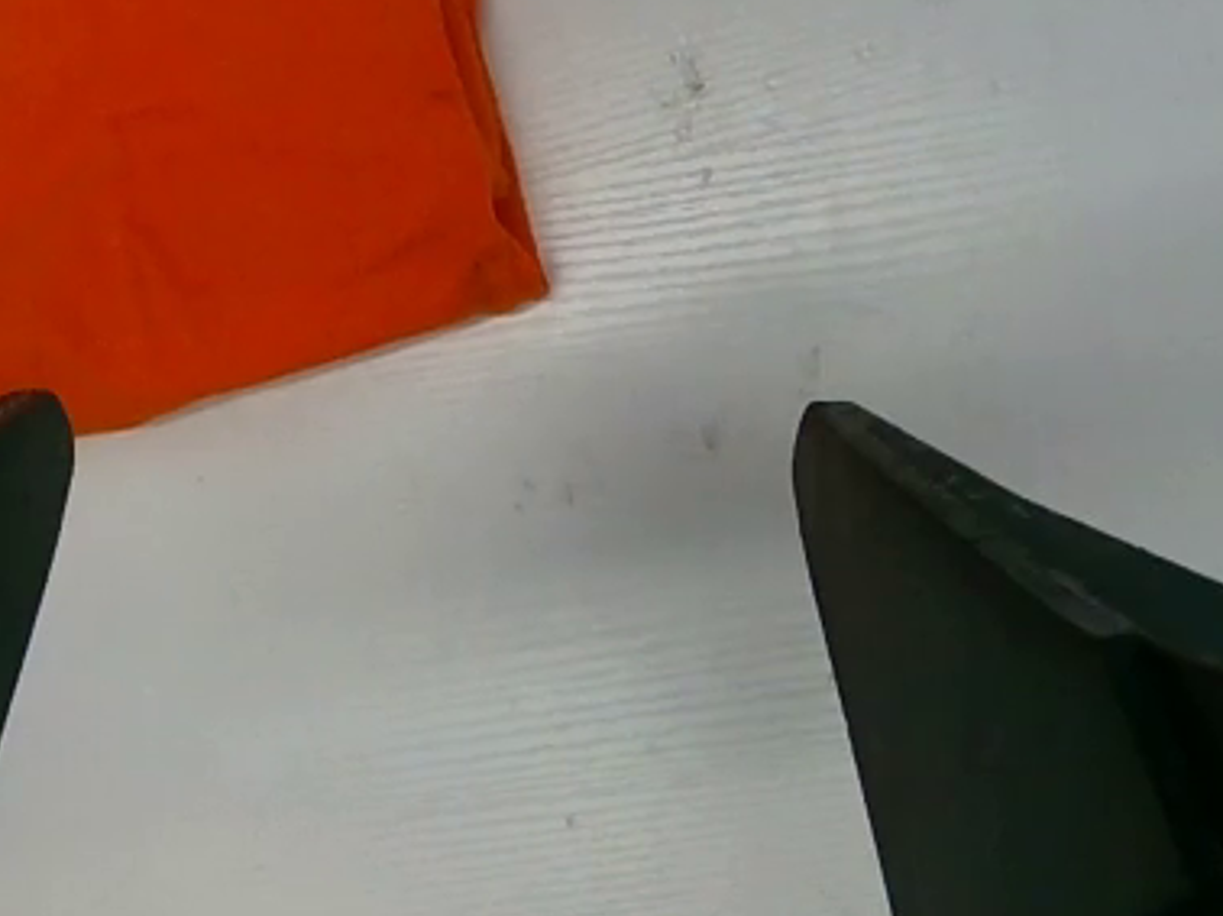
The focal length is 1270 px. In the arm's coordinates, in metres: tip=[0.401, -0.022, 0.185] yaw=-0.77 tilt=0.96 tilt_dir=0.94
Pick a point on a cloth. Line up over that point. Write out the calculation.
Cloth: pixel (11, 14)
Where the gripper would land: (584, 393)
Offset right in the picture ≈ -0.147 m
Offset up in the picture ≈ 0.097 m
Picture right, in the arm's axes = (cos(yaw), sin(yaw)) = (cos(-0.77), sin(-0.77)) = (0.718, -0.696)
Picture up, in the arm's axes = (-sin(yaw), cos(yaw)) = (0.696, 0.718)
Move = offset right × picture right + offset up × picture up = -0.147 × (0.718, -0.696) + 0.097 × (0.696, 0.718) = (-0.038, 0.172) m
Goal = tip + move = (0.401, -0.022) + (-0.038, 0.172) = (0.363, 0.150) m
Distance to move = √((-0.038)² + 0.172²) = 0.176 m
Already lined up (within 0.02 m)? 0.176 ≥ 0.02, so no
